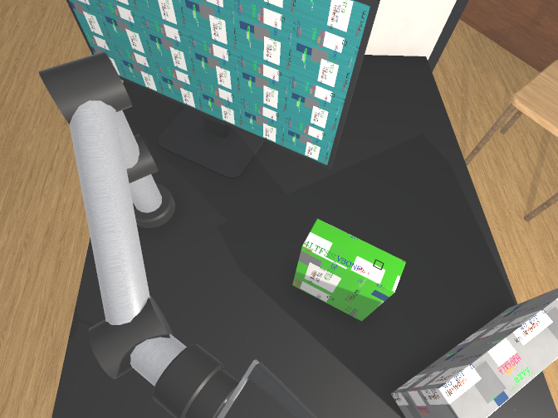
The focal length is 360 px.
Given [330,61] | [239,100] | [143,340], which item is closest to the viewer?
[143,340]

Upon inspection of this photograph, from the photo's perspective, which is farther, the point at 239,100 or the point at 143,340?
the point at 239,100

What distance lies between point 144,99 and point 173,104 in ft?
0.248

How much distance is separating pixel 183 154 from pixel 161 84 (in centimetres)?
15.6

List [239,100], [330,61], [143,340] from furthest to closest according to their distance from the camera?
[239,100] → [330,61] → [143,340]

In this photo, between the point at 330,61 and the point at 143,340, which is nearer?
the point at 143,340

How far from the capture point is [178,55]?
696 millimetres

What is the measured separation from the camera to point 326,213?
793 mm

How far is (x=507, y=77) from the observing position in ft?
6.937

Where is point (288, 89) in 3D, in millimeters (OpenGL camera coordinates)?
(17, 210, -630)

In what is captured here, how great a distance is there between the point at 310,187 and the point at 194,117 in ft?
1.103

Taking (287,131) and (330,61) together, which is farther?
(287,131)

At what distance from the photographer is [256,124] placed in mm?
752

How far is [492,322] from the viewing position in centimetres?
66.2

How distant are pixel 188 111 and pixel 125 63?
167 millimetres

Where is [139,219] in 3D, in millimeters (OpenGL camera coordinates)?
(-273, -20, -730)

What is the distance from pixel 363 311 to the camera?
0.634 m

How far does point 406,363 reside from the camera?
64.8cm

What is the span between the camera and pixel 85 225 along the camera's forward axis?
153.2 cm

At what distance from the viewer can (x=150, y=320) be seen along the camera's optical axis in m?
0.443

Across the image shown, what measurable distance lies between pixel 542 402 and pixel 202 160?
825 mm

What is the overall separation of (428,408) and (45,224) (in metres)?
1.563

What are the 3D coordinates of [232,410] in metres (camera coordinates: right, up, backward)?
(-0.077, -0.336, -0.605)
